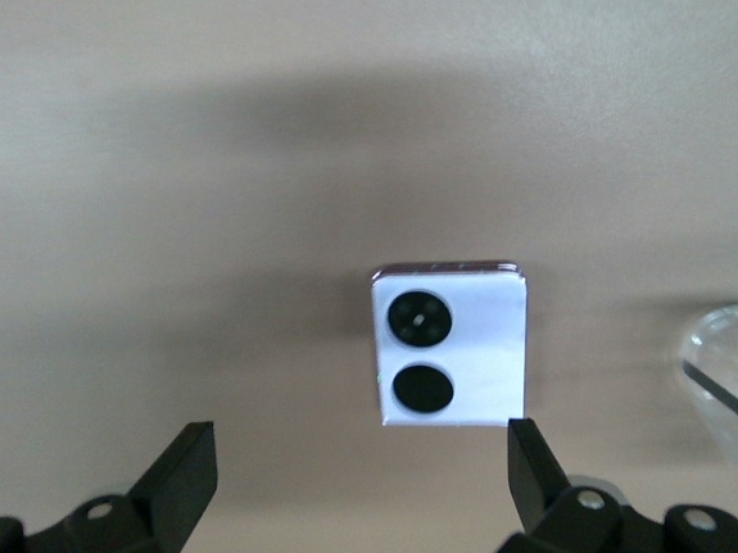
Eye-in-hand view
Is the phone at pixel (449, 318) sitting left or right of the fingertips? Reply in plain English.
Right for the phone at pixel (449, 318).
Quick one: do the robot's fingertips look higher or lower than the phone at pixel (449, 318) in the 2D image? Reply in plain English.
In the 2D image, the robot's fingertips appear lower than the phone at pixel (449, 318).
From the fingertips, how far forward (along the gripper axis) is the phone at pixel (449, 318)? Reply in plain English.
3.4 inches.
